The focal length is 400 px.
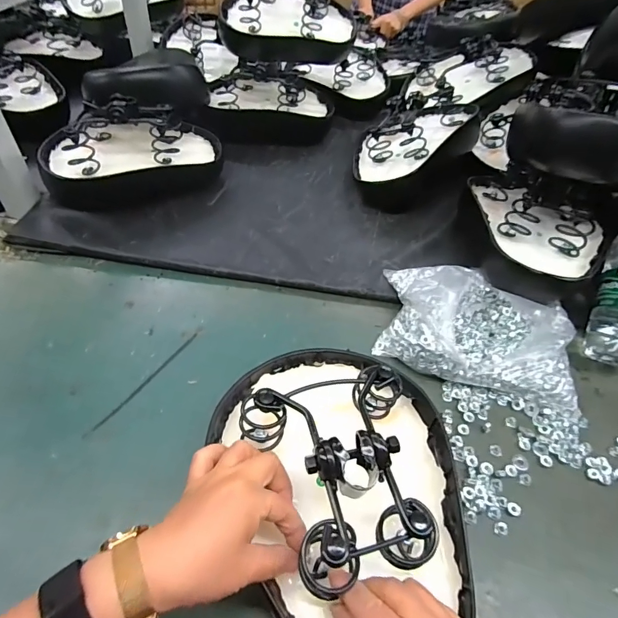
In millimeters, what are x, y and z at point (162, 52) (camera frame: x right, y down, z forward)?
(-328, -574, 866)

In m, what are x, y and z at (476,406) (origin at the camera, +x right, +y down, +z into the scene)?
(0.201, 0.116, 0.485)

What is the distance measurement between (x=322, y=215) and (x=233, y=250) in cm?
17.6

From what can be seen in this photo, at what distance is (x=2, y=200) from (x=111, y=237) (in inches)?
7.23

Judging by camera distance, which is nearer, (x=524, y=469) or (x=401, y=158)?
(x=524, y=469)

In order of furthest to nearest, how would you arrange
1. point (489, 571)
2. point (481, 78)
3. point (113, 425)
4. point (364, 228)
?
point (481, 78) > point (364, 228) > point (113, 425) > point (489, 571)

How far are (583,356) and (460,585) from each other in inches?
14.74

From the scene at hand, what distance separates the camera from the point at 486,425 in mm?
470

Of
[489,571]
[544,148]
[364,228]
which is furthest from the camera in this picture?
[364,228]

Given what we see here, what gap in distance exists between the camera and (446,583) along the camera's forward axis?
323 millimetres

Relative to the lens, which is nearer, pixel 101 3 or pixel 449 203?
pixel 449 203

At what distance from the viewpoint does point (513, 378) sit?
0.488 meters

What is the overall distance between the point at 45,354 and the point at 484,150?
32.20 inches

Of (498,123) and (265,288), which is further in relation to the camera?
(498,123)

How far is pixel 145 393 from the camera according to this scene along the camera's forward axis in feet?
1.528

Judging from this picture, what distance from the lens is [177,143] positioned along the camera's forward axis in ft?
2.203

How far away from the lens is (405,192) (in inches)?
27.98

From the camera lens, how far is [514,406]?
49.1 centimetres

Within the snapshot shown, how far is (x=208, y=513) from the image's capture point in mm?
274

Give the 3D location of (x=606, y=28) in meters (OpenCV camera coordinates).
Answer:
(0.386, -0.366, 0.514)

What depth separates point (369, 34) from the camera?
1.169 metres

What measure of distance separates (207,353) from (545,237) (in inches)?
19.84

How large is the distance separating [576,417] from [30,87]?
104.7 cm
